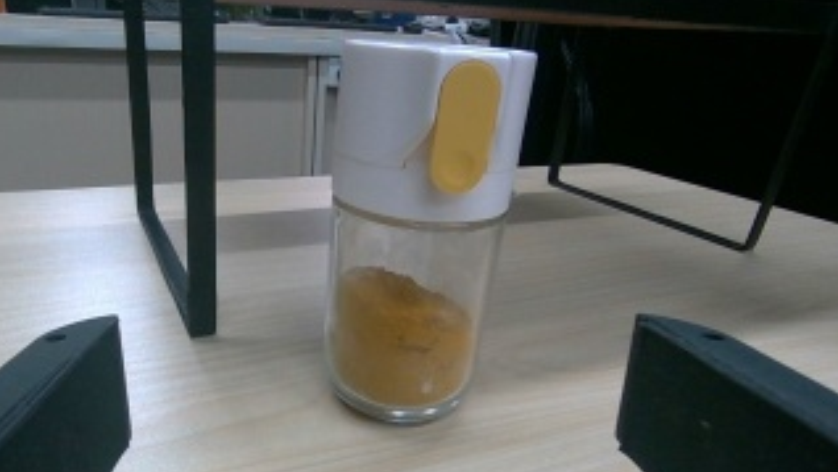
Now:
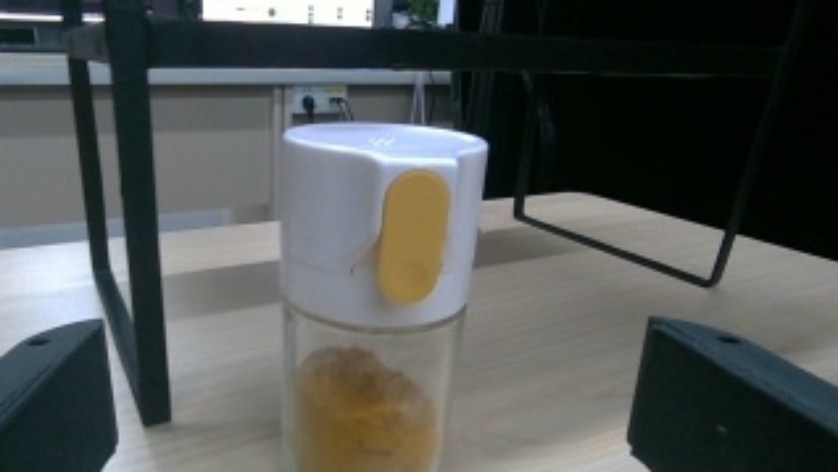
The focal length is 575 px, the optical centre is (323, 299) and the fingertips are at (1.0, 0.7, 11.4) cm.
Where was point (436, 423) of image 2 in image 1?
[472, 325]
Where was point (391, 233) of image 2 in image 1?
[444, 123]
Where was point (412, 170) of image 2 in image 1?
[469, 60]
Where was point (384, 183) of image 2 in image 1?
[441, 72]
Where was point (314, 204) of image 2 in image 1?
[373, 100]
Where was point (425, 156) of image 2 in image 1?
[481, 51]
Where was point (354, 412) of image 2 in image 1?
[396, 308]
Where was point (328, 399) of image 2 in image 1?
[371, 295]
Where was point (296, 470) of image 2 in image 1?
[335, 371]
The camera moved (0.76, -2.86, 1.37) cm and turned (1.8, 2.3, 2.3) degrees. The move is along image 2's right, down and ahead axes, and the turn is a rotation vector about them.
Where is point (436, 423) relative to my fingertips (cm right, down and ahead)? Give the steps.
In image 1: (472, 325)
Lens distortion: small
Without the rotation = (472, 325) rotated by (-1.8, -2.3, -2.3) degrees = (449, 337)
Disparity in y = 337 − 423 = -86 px
Pixels from centre = 337 − 299 = 38 px
Depth = (focal length × move down − pixels from centre × move ahead) / disparity = (575 × (-2.86) − 38 × 1.37) / (-86) = (-1644.5 − 52.06) / (-86) = -1696.56 / (-86) = 19.7 cm
Right of the camera = (x − centre x) × depth / focal length = (436 − 323) × 19.7 / 575 = 3.9 cm
Down from the camera = (y − centre y) × depth / focal length = (423 − 299) × 19.7 / 575 = 4.2 cm
Offset = (right, down, depth) − fingertips = (3.9, 4.2, 19.7) − (1.0, 0.7, 11.4) = (2.9, 3.5, 8.3) cm
Between the fingers? no
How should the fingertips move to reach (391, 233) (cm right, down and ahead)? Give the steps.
In image 1: (444, 123)
Lens distortion: small
Without the rotation = (444, 123) rotated by (-1.8, -2.3, -2.3) degrees = (412, 140)
Disparity in y = 140 − 233 = -93 px
Pixels from centre = 140 − 299 = -159 px
Depth = (focal length × move down − pixels from centre × move ahead) / disparity = (575 × (-2.86) − (-159) × 1.37) / (-93) = (-1644.5 − (-217.83)) / (-93) = -1426.67 / (-93) = 15.3 cm
Right of the camera = (x − centre x) × depth / focal length = (391 − 323) × 15.3 / 575 = 1.8 cm
Down from the camera = (y − centre y) × depth / focal length = (233 − 299) × 15.3 / 575 = -1.8 cm
Offset = (right, down, depth) − fingertips = (1.8, -1.8, 15.3) − (1.0, 0.7, 11.4) = (0.8, -2.5, 3.9) cm
Between the fingers? no
